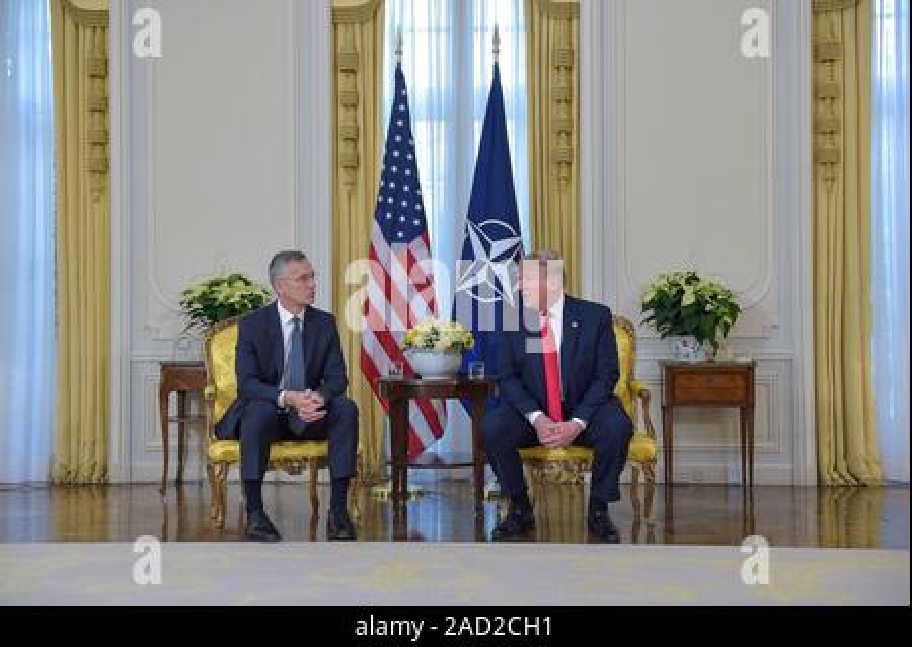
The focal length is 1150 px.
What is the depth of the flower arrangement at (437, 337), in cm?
595.7
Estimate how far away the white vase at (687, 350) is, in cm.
677.0
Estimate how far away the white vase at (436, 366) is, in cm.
593.0
